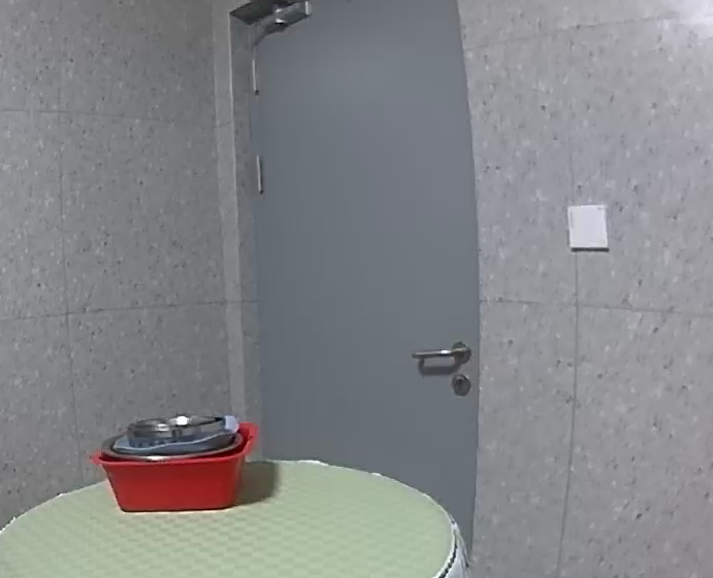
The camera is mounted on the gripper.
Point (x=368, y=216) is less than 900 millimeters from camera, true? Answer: nope
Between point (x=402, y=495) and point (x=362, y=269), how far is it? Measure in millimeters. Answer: 983 millimeters
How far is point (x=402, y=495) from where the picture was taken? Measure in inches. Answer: 36.5 inches
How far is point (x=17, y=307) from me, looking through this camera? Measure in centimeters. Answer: 162.1 centimeters
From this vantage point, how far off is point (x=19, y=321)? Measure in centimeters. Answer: 162.4 centimeters
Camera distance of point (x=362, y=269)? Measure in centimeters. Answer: 183.9 centimeters
